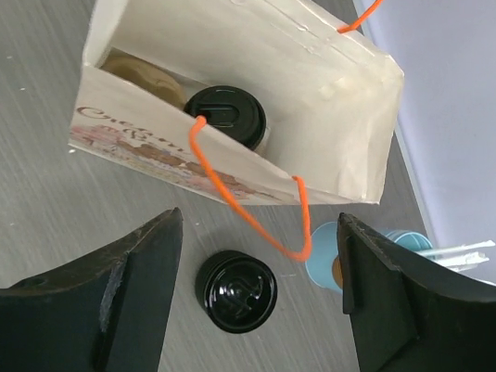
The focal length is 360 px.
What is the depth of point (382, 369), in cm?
9.2
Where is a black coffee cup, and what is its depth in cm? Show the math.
Position in the image: (236, 284)
Opposite edges: (209, 317), (262, 263)
Apparent size = sqrt((262 - 209)^2 + (317 - 263)^2) = 76 px
Real size ≈ 8.5 cm
Distance from the camera = focal length * real size / apparent size = 360 * 8.5 / 76 = 40.3 cm
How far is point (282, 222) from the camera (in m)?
0.546
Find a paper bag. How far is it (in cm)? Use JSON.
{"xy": [213, 21], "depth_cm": 30.0}
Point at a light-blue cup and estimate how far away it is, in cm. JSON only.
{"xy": [324, 249], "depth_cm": 52.8}
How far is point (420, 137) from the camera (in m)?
0.685
